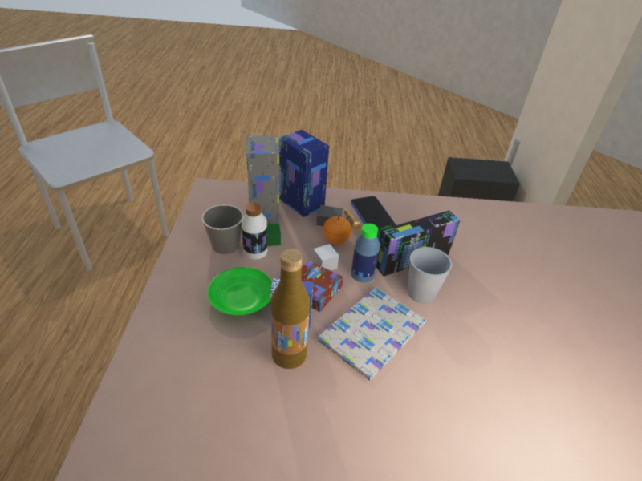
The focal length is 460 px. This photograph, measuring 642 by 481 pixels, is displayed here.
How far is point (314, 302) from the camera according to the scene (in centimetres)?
86.1

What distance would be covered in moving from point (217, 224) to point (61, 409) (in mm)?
1077

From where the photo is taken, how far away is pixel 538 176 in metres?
2.167

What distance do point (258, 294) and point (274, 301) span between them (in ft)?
0.678

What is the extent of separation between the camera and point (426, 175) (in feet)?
9.372

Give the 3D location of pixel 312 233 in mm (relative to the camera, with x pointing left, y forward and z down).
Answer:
(19, 1043, -15)

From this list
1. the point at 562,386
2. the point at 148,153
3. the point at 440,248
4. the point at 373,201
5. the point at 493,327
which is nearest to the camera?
the point at 562,386

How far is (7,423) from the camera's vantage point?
5.017 feet

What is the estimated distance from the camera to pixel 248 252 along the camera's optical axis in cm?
96.0

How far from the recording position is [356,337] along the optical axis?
81.6 cm

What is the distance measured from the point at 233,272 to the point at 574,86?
173.0 cm

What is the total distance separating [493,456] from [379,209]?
0.597 metres

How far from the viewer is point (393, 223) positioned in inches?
42.37

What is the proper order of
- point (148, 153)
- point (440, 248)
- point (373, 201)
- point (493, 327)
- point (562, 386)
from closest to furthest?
point (562, 386)
point (493, 327)
point (440, 248)
point (373, 201)
point (148, 153)

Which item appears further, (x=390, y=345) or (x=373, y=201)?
(x=373, y=201)

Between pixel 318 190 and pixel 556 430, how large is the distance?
2.159ft

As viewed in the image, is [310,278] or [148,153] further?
[148,153]

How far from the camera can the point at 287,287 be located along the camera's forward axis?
664 mm

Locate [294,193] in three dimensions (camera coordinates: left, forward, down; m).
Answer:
(0.061, 1.071, -0.109)

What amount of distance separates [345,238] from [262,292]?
22.1 cm

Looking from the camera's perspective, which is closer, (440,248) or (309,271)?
(309,271)

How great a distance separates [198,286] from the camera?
35.48 inches

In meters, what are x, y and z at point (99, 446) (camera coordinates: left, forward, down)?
(0.317, 0.657, 0.295)
